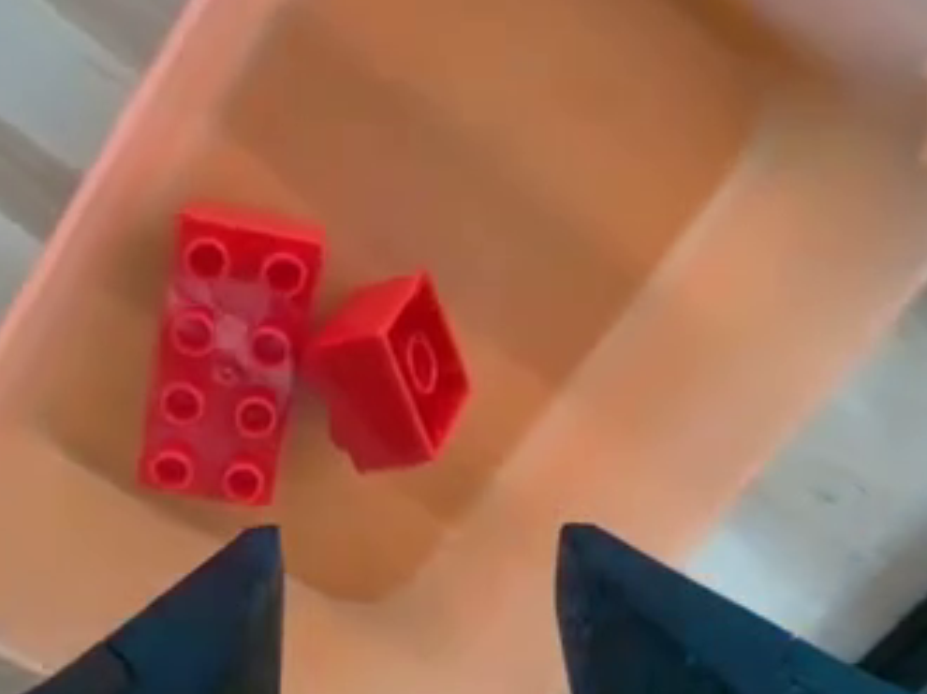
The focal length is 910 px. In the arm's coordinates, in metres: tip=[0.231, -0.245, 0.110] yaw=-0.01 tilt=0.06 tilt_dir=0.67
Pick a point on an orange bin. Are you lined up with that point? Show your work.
Orange bin: pixel (661, 209)
Going straight down, the gripper lands at: (380, 373)
Offset right in the picture ≈ 0.069 m
Offset up in the picture ≈ 0.029 m
Picture right, in the arm's axes = (cos(yaw), sin(yaw)) = (cos(-0.01), sin(-0.01)) = (1.000, -0.010)
Picture up, in the arm's axes = (-sin(yaw), cos(yaw)) = (0.010, 1.000)
Move = offset right × picture right + offset up × picture up = 0.069 × (1.000, -0.010) + 0.029 × (0.010, 1.000) = (0.069, 0.028) m
New position = tip + move = (0.231, -0.245) + (0.069, 0.028) = (0.300, -0.217) m
Distance to move = √(0.069² + 0.028²) = 0.074 m
Lined up (within 0.02 m)? 0.074 ≥ 0.02, so no
